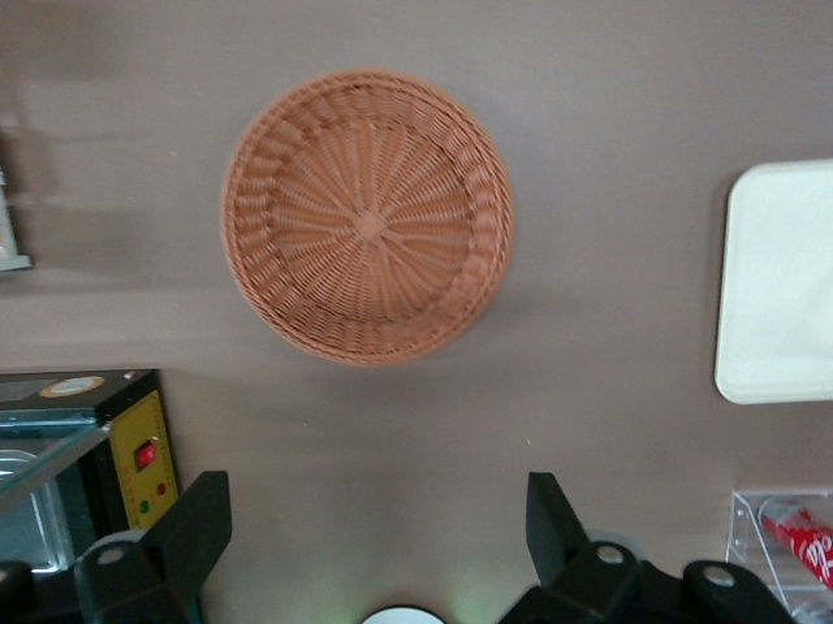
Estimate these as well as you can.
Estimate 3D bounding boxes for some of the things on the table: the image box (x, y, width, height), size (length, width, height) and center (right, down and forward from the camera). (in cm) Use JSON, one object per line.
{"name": "round wicker basket", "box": [223, 70, 290, 295], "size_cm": [28.7, 28.2, 5.5], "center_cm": [-4.7, -9.3, 53.6]}

